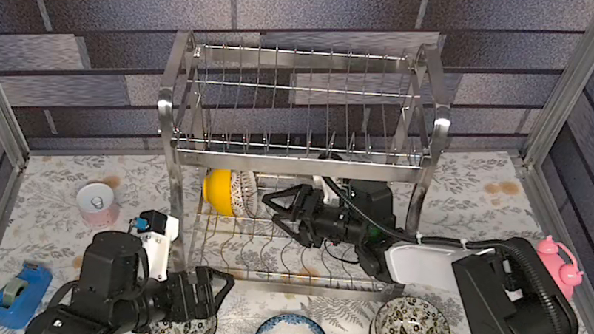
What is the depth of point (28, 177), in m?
1.193
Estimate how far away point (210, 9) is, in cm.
100.8
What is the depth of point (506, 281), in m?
0.624
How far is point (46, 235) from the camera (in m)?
1.097
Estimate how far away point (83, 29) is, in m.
1.037
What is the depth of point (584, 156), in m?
1.102
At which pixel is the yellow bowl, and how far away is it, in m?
(217, 186), 1.026 m
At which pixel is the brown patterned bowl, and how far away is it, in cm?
(246, 182), 111.1 cm
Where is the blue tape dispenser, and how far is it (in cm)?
(24, 295), 96.0 cm
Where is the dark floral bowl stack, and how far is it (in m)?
(407, 333), 0.904 m
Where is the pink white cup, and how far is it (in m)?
(96, 200), 1.071 m
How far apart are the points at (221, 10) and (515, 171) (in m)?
0.745
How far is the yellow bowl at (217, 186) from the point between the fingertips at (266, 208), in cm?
12.0
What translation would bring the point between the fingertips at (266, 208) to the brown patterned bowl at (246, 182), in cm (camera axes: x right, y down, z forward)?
-3.7, -5.3, 15.2
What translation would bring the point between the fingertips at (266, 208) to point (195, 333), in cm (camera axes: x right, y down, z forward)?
-12.5, 22.0, -1.5
